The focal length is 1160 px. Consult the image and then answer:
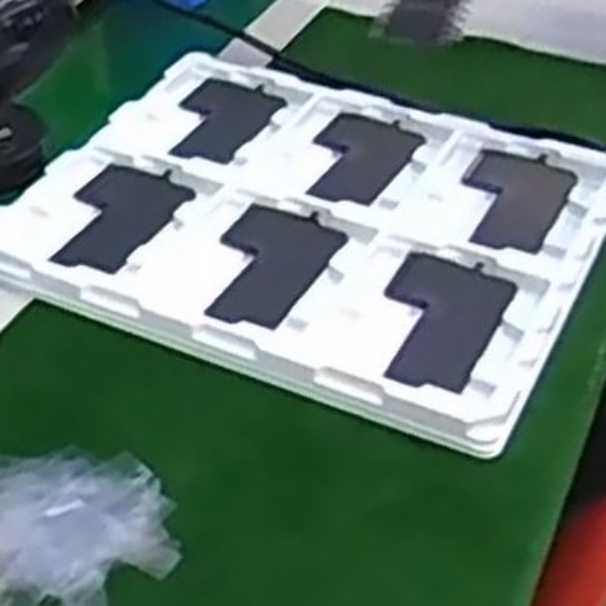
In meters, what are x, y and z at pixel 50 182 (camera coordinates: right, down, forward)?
(-0.155, -0.074, 0.705)

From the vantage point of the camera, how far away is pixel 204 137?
753 mm

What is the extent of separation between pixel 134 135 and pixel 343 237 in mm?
169

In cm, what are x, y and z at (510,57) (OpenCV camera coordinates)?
(15.5, -18.6, 90.0)

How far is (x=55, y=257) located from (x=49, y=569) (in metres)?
0.201

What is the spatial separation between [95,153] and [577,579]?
2.129 ft

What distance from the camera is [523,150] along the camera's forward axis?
76.1 centimetres

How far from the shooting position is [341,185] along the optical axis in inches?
28.20

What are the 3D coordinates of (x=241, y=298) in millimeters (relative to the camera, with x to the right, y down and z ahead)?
(-33, -2, 620)

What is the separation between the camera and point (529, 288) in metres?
0.650

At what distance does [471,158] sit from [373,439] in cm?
26.5

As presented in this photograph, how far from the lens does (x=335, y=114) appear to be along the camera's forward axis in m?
0.796

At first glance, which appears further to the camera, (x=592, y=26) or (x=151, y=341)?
(x=592, y=26)

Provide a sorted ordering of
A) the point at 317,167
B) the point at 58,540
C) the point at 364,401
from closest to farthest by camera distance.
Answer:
the point at 58,540 → the point at 364,401 → the point at 317,167

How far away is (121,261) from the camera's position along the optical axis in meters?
0.646

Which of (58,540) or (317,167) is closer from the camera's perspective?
(58,540)

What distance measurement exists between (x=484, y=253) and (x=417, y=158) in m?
0.117

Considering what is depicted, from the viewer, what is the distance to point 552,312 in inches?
24.91

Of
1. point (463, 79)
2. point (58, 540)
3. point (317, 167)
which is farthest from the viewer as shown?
point (463, 79)

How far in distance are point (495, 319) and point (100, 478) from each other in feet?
0.741

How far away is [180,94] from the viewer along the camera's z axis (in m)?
0.806

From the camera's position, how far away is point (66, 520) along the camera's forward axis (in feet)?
1.687
